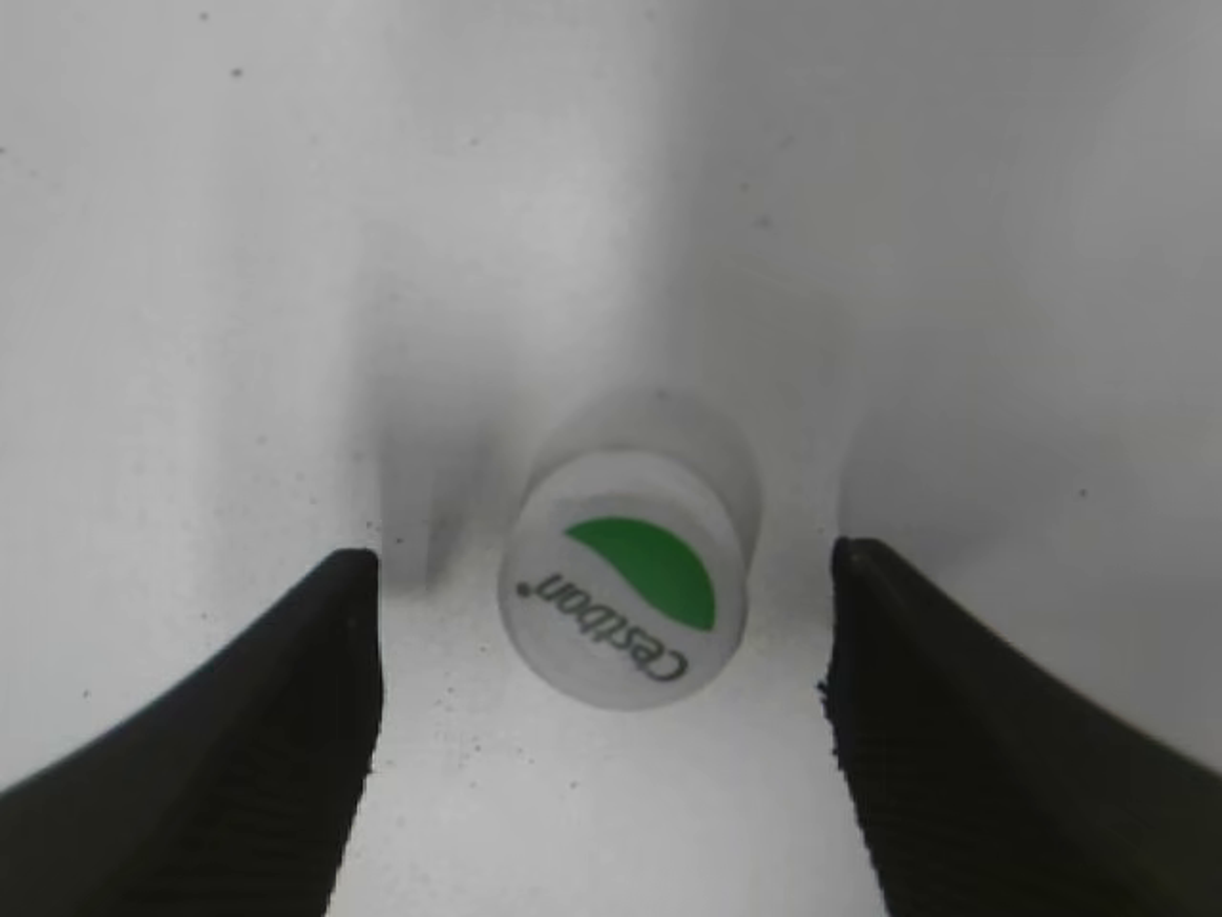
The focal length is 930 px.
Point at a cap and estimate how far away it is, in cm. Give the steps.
Location: (623, 574)
Edge pixels: (622, 451), (622, 709)
Size in the image = 709 - 451 = 258 px
Actual size ≈ 3.2 cm
Distance from the camera = focal length × actual size / size in the image = 930 × 3.2 / 258 = 11.5 cm
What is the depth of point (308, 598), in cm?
10.2
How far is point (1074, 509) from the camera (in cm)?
11.5
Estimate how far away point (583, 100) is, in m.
0.107
